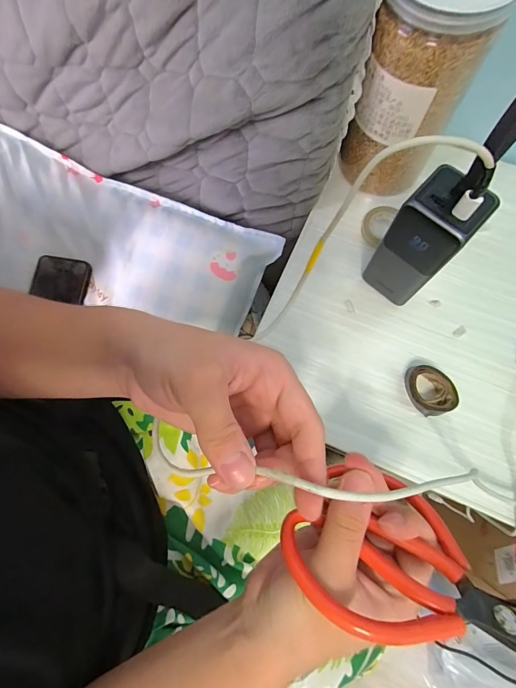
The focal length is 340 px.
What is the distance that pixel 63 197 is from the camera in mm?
450

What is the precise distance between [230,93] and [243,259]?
0.159 m

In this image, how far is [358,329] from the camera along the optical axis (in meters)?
0.359

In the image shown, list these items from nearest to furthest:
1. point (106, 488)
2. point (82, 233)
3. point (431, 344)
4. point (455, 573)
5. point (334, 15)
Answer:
point (455, 573), point (334, 15), point (106, 488), point (431, 344), point (82, 233)

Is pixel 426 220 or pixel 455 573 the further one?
pixel 426 220

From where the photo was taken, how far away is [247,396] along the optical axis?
7.73 inches

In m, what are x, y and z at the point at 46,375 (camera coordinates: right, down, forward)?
(-0.140, 0.021, 0.225)

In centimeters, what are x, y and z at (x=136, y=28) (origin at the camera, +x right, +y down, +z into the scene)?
(-10.6, -27.5, 29.7)

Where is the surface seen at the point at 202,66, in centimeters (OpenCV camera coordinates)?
(-4.9, -24.4, 29.8)

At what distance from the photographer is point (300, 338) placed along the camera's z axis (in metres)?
0.357

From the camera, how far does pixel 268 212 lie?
1.342ft

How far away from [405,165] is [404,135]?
4.6 cm

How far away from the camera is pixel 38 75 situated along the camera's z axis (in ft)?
1.232

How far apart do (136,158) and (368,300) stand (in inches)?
12.50

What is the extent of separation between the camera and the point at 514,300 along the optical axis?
14.46 inches

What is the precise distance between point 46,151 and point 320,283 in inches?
16.36

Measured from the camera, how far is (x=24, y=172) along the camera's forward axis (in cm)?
44.9

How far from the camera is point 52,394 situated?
242mm

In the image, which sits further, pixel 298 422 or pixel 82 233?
pixel 82 233

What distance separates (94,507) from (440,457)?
317mm

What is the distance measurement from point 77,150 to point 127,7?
0.753 ft

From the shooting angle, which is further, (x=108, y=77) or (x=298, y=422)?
(x=108, y=77)

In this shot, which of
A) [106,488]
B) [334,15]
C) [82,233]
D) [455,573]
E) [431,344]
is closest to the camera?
[455,573]
